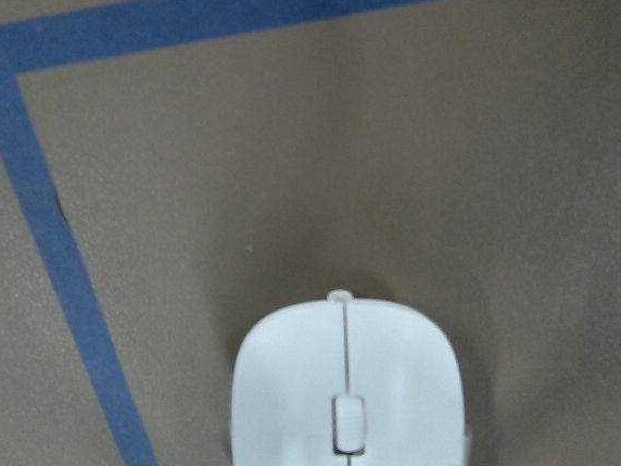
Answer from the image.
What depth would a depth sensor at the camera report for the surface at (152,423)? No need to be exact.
150mm
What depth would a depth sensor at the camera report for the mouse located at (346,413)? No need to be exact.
123mm
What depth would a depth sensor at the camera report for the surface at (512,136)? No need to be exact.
117mm
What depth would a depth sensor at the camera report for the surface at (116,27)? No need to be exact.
106mm
